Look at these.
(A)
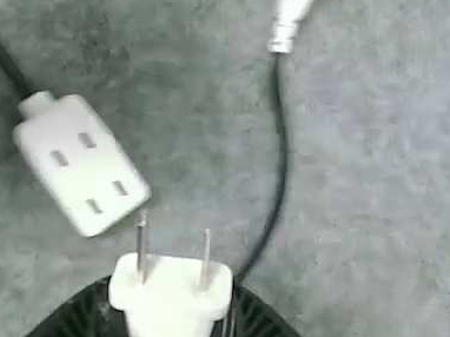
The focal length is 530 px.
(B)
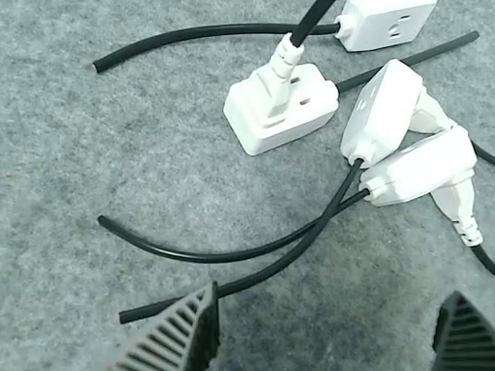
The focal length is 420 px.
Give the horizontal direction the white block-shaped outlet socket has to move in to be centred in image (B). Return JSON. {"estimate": "left"}
